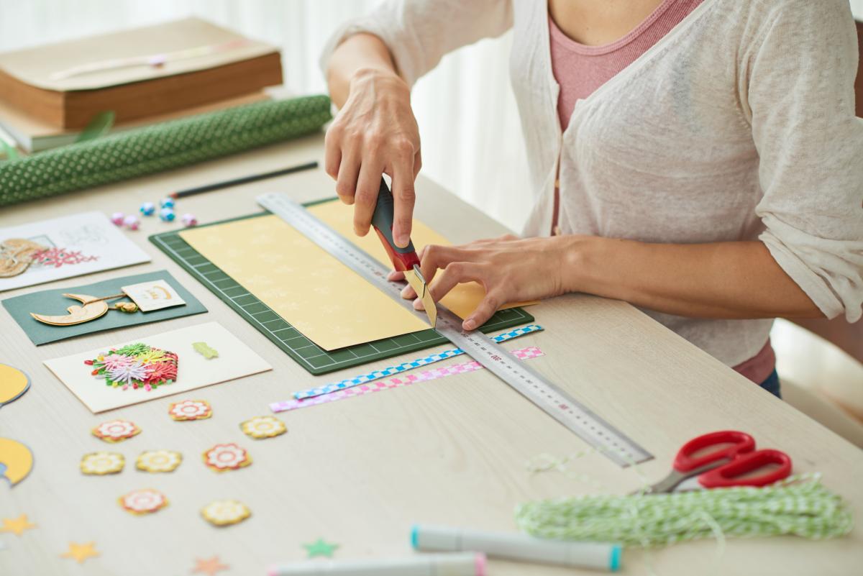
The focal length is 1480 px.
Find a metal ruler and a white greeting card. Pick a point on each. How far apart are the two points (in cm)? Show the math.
Metal ruler: at (467, 341), depth ≈ 84.6 cm
White greeting card: at (186, 367), depth ≈ 81.4 cm
Offset across the image ≈ 15.6 cm
Depth offset = 84.6 - 81.4 = 3.2 cm
Total distance = √(offset across the image² + depth offset²) = √(15.6² + 3.2²) = 15.9 cm
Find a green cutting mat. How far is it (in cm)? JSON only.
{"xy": [292, 334], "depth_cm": 84.5}
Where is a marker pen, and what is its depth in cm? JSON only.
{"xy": [518, 548], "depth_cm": 68.2}
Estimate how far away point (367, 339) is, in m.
0.84
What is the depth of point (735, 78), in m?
0.88
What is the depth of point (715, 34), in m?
0.88
